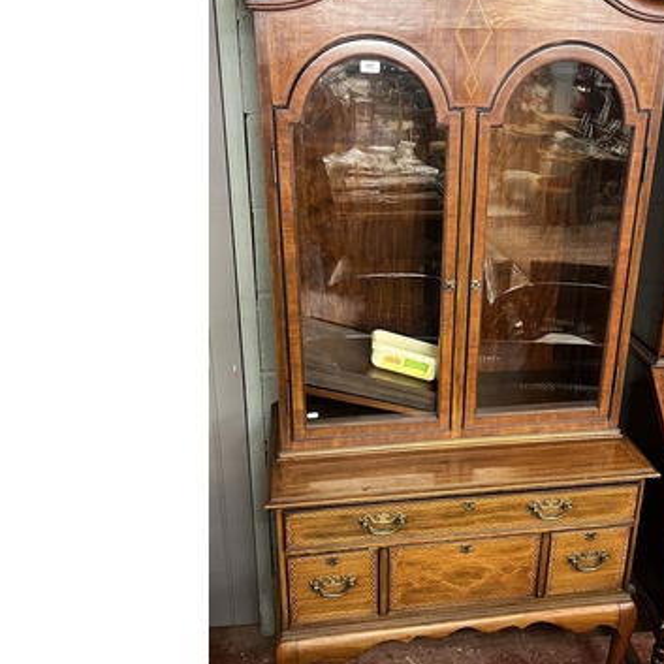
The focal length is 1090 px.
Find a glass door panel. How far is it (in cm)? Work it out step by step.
Location: (367, 241)
Edges: (367, 57), (371, 414)
Apparent size = sqrt((371 - 367)^2 + (414 - 57)^2) = 357 px
Physical size ≈ 86.9 cm
Depth = focal length * physical size / apparent size = 1090 * 86.9 / 357 = 265.3 cm
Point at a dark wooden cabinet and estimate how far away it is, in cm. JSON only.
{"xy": [454, 284], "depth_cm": 261.0}
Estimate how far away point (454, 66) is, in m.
2.426
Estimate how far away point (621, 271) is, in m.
2.680
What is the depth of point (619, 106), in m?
2.545
